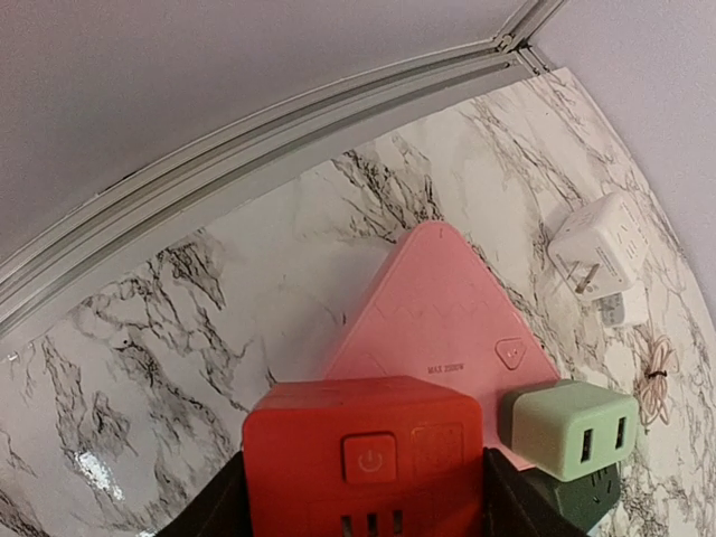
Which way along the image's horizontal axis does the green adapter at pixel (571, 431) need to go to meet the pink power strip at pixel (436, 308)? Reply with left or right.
Left.
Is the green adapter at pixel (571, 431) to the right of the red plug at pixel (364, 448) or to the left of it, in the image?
Right.
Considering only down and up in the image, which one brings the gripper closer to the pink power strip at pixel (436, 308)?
Up.
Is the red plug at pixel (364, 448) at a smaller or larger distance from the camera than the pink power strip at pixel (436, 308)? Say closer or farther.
Closer.
